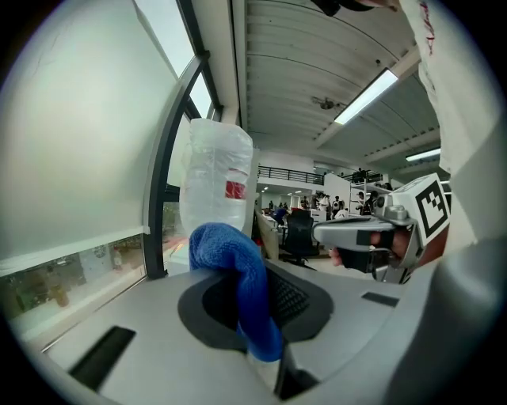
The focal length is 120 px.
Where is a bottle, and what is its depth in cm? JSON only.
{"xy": [220, 149], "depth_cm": 33.8}
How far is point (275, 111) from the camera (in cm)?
191.8
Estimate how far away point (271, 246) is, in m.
1.218
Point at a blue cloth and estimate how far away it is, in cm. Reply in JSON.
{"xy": [219, 247], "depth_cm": 8.1}
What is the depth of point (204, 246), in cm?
8.4
